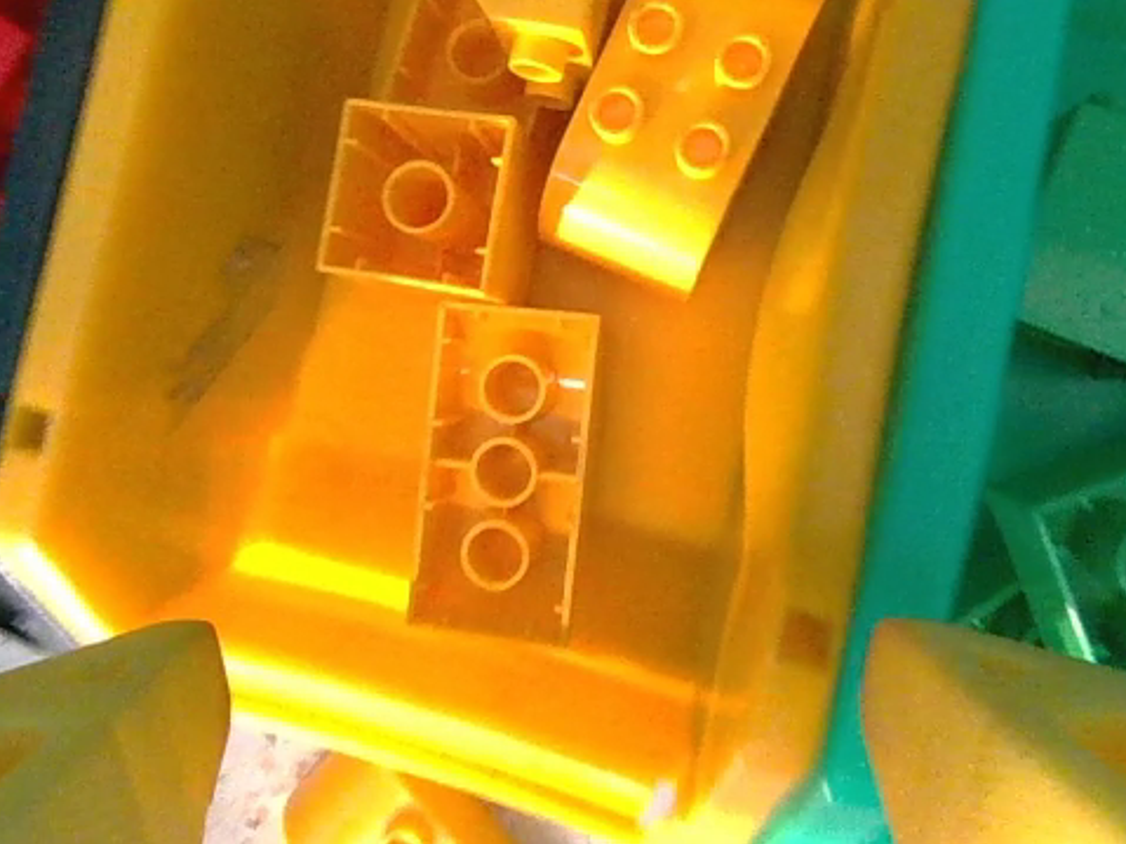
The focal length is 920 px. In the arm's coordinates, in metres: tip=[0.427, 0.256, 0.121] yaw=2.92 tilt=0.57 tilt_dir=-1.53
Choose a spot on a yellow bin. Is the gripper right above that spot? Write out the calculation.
Yellow bin: pixel (210, 452)
Where the gripper would land: (624, 534)
Offset right in the image ≈ -0.076 m
Offset up in the image ≈ 0.019 m
Image right, in the arm's axes = (cos(yaw), sin(yaw)) = (cos(2.92), sin(2.92)) = (-0.976, 0.220)
Image up, in the arm's axes = (-sin(yaw), cos(yaw)) = (-0.220, -0.976)
Move = offset right × image right + offset up × image up = -0.076 × (-0.976, 0.220) + 0.019 × (-0.220, -0.976) = (0.070, -0.035) m
New position = tip + move = (0.427, 0.256) + (0.070, -0.035) = (0.497, 0.221) m
Distance to move = √(0.070² + (-0.035)²) = 0.078 m
Lined up (within 0.02 m)? 0.078 ≥ 0.02, so no
